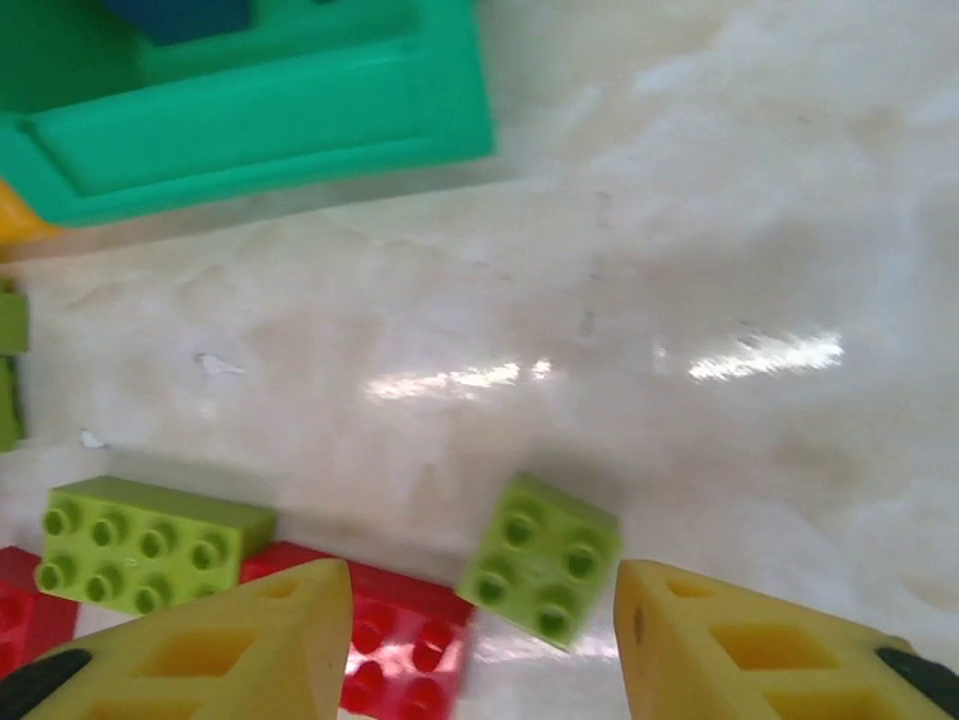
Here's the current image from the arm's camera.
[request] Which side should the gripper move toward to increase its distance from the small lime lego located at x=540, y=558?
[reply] Left.
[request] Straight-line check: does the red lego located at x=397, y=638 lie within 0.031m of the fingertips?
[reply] No.
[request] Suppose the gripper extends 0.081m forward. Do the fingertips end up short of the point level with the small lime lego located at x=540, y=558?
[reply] No.
